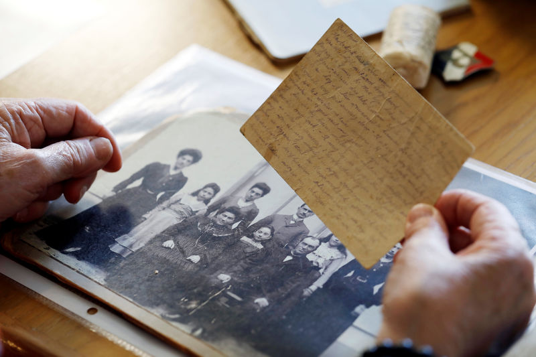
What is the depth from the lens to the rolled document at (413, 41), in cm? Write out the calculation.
Edges: (430, 8), (413, 87)
Physical span parallel to the image plane ≈ 11.4 cm
Span in the image = √((430 - 413)² + (87 - 8)²) = 81 px
Focal length ≈ 530 px
Depth = focal length × physical span / span in the image = 530 × 11.4 / 81 = 74.6 cm
